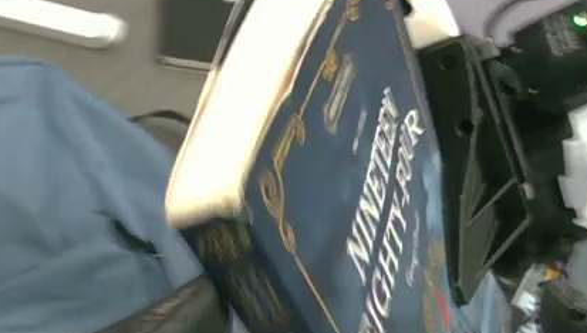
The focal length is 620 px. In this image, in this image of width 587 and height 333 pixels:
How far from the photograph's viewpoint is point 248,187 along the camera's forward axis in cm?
11.4

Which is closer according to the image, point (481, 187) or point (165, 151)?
point (481, 187)

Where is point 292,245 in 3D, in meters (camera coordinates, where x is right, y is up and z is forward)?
(0.000, -0.016, 0.126)

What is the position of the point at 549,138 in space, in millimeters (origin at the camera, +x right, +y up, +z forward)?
(171, 19, 394)

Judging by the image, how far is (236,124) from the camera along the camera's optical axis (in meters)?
0.124

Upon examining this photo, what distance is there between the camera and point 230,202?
0.365ft

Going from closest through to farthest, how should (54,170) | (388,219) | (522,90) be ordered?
(388,219) → (522,90) → (54,170)

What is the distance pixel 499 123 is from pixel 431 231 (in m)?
0.096

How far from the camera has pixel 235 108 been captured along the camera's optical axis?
0.421ft

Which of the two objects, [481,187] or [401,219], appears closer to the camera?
[401,219]

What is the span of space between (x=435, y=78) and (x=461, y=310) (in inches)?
4.32

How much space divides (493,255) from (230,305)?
0.172 m

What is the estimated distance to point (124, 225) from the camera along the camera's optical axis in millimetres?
557

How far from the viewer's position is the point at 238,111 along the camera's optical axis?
127mm

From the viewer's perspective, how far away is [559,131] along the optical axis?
0.389m

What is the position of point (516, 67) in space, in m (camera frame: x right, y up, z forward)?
(0.134, 0.060, 0.359)

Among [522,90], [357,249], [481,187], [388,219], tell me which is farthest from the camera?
[522,90]

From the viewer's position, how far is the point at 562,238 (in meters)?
0.581

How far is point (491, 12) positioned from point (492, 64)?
0.627 m

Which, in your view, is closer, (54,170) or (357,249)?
(357,249)

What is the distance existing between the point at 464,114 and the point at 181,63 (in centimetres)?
46.7

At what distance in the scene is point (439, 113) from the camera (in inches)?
11.15

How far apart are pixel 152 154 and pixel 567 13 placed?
0.382 metres
